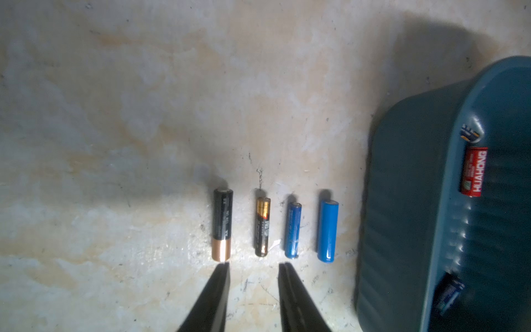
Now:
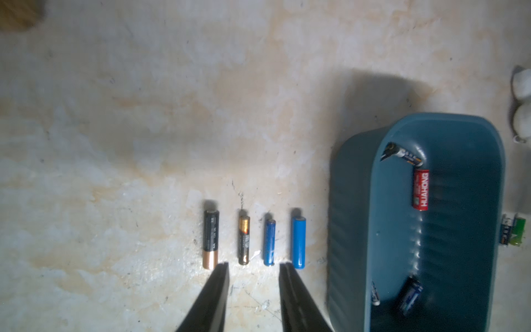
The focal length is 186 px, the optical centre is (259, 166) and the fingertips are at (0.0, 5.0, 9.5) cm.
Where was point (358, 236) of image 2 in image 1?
[414, 226]
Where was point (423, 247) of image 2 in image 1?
[469, 239]
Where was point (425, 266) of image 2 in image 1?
[469, 261]
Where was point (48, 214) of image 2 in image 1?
[12, 187]
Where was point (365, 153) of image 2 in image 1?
[432, 119]
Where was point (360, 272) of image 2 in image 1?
[416, 271]
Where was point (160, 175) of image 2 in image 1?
[157, 142]
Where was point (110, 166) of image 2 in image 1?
[91, 127]
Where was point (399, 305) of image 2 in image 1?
[434, 305]
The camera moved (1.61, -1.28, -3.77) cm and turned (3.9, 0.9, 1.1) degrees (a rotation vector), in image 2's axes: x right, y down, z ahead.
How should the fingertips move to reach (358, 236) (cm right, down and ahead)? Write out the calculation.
In image 1: (414, 226)
Lens distortion: small
With the camera's turn undone = (414, 226) rotated by (-3.9, -0.9, -1.1) degrees = (414, 236)
Parallax in x = 414 - 358 = 56 px
Pixels from centre = 414 - 259 = 155 px
Depth = (focal length * move right - pixels from centre * move ahead) / parallax = (186 * 1.61 - 155 * (-3.77)) / 56 = (299.46 - (-584.35)) / 56 = 883.81 / 56 = 15.8 cm
Right of the camera: about 8.4 cm
Down from the camera: about 5.6 cm
From the fingertips = (right, down, depth) - fingertips = (8.4, 5.6, 15.8) - (0.0, 5.0, 9.5) = (8.4, 0.6, 6.3) cm
Between the fingers? no
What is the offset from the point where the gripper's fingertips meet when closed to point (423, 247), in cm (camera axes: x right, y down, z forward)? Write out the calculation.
In image 1: (469, 239)
Lens distortion: small
With the camera's turn undone = (469, 239) rotated by (-3.9, -0.9, -1.1) degrees = (470, 248)
Parallax in x = 470 - 423 = 47 px
Pixels from centre = 470 - 259 = 211 px
Depth = (focal length * move right - pixels from centre * move ahead) / parallax = (186 * 1.61 - 211 * (-3.77)) / 47 = (299.46 - (-795.47)) / 47 = 1094.93 / 47 = 23.3 cm
Right of the camera: about 20.6 cm
Down from the camera: about 9.5 cm
From the fingertips = (right, down, depth) - fingertips = (20.6, 9.5, 23.3) - (0.0, 5.0, 9.5) = (20.6, 4.5, 13.8) cm
Between the fingers? no
